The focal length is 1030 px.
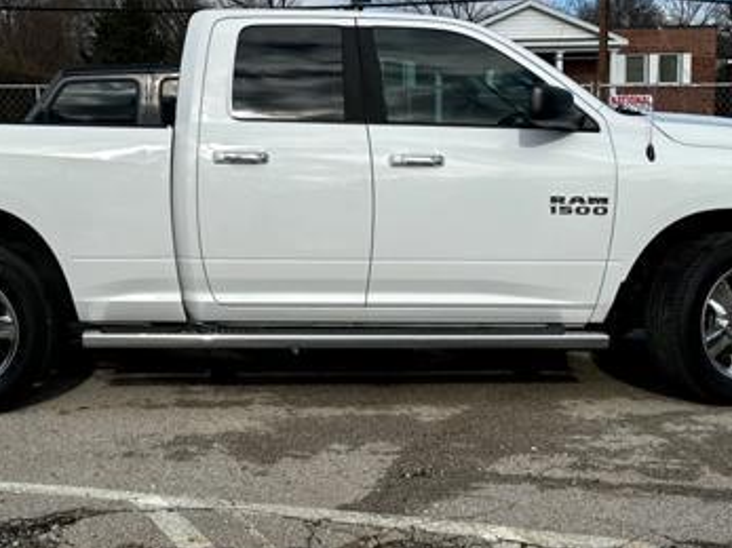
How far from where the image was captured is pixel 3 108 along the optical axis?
2622cm

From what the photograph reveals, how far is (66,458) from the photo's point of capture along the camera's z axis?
4.63 metres

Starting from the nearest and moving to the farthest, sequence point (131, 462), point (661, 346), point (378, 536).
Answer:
point (378, 536)
point (131, 462)
point (661, 346)

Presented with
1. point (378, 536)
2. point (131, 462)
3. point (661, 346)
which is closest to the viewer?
point (378, 536)

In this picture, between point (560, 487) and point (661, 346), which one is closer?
point (560, 487)

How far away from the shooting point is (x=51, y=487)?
4.25m

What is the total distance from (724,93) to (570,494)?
121 ft

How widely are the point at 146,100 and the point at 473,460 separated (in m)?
6.17

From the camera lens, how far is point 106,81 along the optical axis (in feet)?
32.8

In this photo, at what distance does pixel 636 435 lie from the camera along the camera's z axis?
517 centimetres

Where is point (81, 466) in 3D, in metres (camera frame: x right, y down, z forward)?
(-1.26, 0.85, 4.52)

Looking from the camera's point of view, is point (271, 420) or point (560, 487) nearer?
point (560, 487)

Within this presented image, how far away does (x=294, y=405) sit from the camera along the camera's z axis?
553 centimetres

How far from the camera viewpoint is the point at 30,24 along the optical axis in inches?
2036

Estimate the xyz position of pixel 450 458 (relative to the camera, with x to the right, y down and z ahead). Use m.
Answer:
(0.38, 0.83, 4.74)

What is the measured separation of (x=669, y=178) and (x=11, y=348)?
344cm

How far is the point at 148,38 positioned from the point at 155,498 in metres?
38.9

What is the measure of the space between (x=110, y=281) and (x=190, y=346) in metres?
0.53

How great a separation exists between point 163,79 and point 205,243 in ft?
16.4

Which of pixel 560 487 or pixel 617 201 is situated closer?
pixel 560 487

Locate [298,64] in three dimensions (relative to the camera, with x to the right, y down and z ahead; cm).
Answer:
(-35, -107, 523)

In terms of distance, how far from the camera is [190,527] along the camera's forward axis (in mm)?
3870

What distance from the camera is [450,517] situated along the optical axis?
4.05 meters
